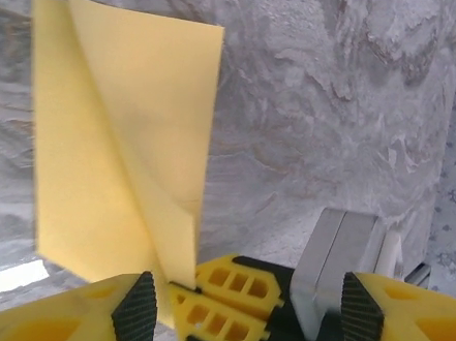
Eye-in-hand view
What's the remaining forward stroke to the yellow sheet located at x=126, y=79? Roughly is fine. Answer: 11 centimeters forward.
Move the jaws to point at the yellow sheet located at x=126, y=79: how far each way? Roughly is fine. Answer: Move the gripper 6 centimeters to the left and 2 centimeters up.
